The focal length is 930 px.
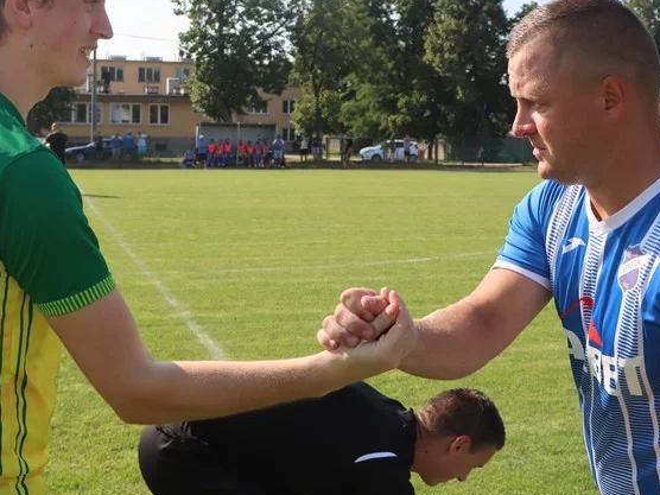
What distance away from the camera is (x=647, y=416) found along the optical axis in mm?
2311

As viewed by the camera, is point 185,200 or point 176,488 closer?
point 176,488

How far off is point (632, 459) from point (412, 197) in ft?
85.0

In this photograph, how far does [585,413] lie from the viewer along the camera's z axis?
261 centimetres

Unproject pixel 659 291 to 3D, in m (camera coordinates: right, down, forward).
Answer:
(0.74, 0.10, 2.16)

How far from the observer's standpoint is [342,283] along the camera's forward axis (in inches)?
468

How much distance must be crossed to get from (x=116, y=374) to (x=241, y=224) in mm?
16940

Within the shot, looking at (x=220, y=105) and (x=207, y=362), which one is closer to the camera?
(x=207, y=362)

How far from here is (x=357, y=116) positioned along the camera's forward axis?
7344 centimetres

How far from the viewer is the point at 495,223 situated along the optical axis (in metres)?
19.9

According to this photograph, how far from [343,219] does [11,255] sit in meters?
18.7

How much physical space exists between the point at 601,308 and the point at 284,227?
16.2 metres

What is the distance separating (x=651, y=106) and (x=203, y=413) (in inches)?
51.1

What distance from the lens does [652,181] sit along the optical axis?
2319 millimetres

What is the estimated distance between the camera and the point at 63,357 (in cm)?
800

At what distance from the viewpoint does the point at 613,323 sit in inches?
91.3

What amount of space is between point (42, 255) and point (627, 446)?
1.51 meters

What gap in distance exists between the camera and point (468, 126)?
67.3 m

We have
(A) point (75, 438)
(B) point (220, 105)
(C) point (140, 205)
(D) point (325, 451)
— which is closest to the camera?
(D) point (325, 451)

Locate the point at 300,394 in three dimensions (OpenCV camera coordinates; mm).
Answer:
(-70, 344, 2210)

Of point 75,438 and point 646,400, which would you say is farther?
point 75,438

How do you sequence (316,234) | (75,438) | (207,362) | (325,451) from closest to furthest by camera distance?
(207,362)
(325,451)
(75,438)
(316,234)

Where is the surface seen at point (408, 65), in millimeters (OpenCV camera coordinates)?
(5943, -13711, 70061)
